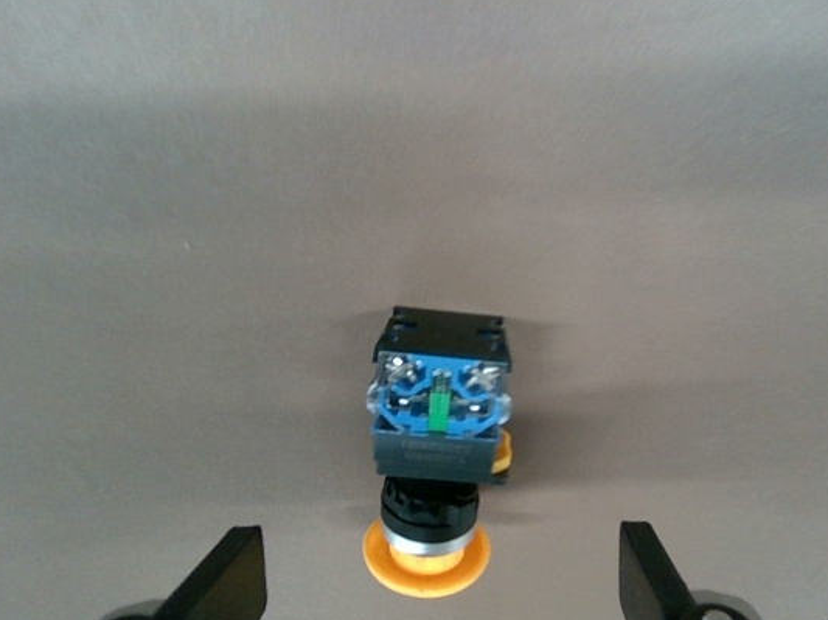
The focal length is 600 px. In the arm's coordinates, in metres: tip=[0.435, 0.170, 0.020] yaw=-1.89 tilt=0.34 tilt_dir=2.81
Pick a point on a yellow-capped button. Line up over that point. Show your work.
Yellow-capped button: pixel (429, 560)
Spot straight below the gripper: (446, 522)
Offset right in the image ≈ -0.006 m
Offset up in the image ≈ -0.014 m
Image right, in the arm's axes = (cos(yaw), sin(yaw)) = (cos(-1.89), sin(-1.89)) = (-0.314, -0.949)
Image up, in the arm's axes = (-sin(yaw), cos(yaw)) = (0.949, -0.314)
Move = offset right × image right + offset up × image up = -0.006 × (-0.314, -0.949) + (-0.014) × (0.949, -0.314) = (-0.011, 0.010) m
Target = tip + move = (0.435, 0.170) + (-0.011, 0.010) = (0.424, 0.180) m
Distance to move = √((-0.011)² + 0.010²) = 0.015 m
Already lined up (within 0.02 m)? 0.015 < 0.02, so yes
